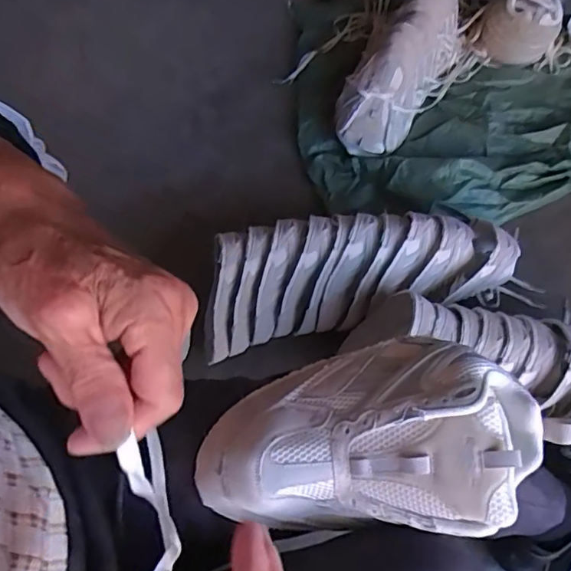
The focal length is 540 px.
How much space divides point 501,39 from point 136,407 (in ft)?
3.665

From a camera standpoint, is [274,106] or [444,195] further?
[274,106]

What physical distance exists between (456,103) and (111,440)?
1.102 m

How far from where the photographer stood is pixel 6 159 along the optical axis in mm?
284

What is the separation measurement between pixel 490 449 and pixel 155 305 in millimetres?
232

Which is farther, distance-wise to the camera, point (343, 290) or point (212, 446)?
point (343, 290)

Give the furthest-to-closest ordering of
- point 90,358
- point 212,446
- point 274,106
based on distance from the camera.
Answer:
point 274,106 → point 212,446 → point 90,358

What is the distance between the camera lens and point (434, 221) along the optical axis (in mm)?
869

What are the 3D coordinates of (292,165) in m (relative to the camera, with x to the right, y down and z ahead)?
(0.019, -0.254, 1.142)

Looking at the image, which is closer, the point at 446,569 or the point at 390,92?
the point at 446,569

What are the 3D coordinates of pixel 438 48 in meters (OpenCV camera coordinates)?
(0.321, -0.495, 1.086)

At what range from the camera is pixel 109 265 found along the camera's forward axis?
0.246m

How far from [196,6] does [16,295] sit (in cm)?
156.3

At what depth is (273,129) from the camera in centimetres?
119.4

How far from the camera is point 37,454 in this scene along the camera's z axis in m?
0.395

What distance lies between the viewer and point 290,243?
0.855 metres

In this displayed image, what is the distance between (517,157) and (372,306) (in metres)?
0.475

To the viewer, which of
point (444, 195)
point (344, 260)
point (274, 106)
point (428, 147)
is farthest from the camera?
point (274, 106)

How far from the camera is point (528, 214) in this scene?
988mm

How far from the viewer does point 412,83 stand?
970 mm

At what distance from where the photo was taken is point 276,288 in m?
0.853

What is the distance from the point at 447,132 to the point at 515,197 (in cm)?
20.4

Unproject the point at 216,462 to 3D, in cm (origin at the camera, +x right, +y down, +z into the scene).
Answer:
(-4.7, 12.5, 39.4)
